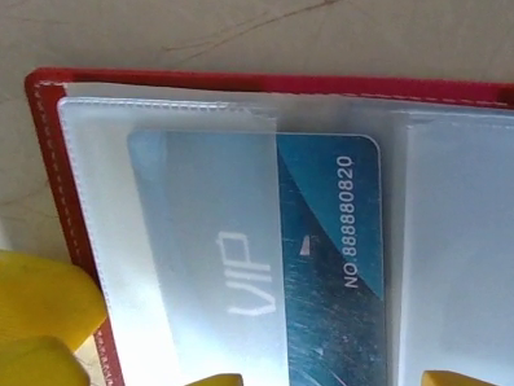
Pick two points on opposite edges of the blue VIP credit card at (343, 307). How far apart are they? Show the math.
True size ≈ 2.1 cm
Edge pixels: (285, 311), (383, 306)
Apparent size = √((383 - 285)² + (311 - 306)²) = 98 px
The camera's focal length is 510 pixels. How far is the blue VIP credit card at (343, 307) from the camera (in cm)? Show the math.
Depth = focal length · true size / apparent size = 510 · 2.1 / 98 = 10.9 cm
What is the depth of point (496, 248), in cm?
9.4
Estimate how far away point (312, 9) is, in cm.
9.4
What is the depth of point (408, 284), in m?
0.101
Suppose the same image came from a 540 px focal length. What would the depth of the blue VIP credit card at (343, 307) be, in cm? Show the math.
Depth = focal length · true size / apparent size = 540 · 2.1 / 98 = 11.6 cm
